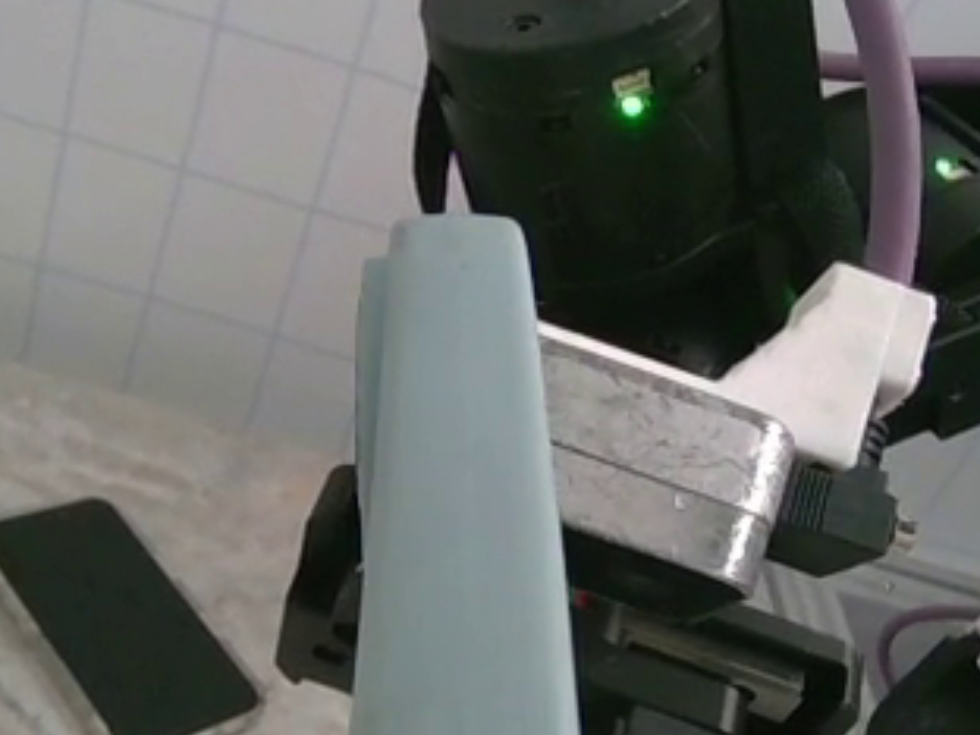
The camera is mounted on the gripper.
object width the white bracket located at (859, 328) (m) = 0.020
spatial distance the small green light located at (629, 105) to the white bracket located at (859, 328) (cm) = 7.0
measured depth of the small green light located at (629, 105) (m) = 0.219
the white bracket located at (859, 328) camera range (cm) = 17.0
